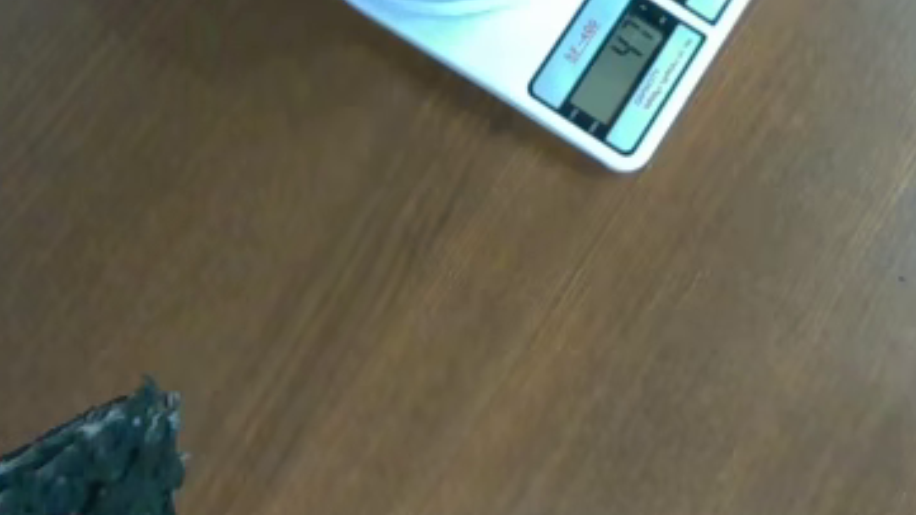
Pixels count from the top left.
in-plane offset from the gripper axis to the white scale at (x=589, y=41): Right by 0.3 inches, then down by 1.8 inches.
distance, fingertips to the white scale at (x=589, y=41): 11.5 inches.
